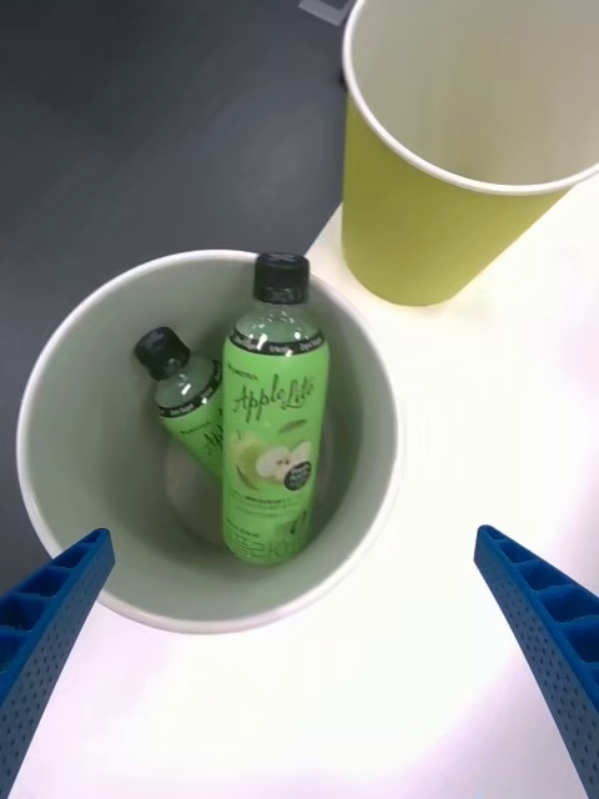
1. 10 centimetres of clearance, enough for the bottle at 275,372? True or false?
True
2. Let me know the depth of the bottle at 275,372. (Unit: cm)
It's 27 centimetres away.
